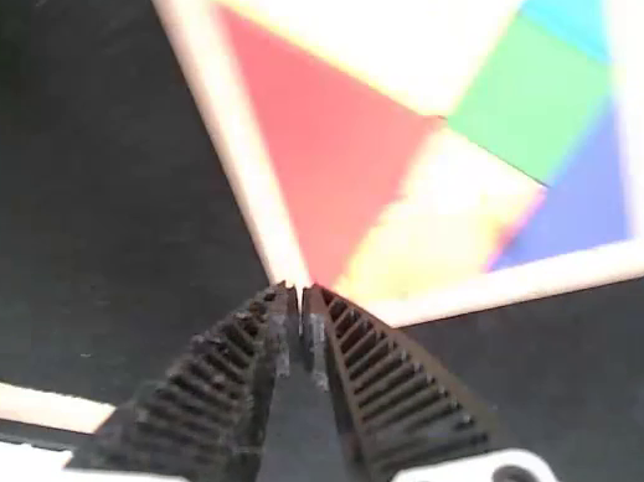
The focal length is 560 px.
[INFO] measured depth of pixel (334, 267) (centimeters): 18.7
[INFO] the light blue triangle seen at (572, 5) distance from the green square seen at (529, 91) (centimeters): 2.4
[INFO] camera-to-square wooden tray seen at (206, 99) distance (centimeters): 16.2
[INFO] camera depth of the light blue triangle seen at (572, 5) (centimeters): 14.9
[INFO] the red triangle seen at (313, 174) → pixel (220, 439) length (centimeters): 9.9
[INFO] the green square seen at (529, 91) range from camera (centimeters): 15.9
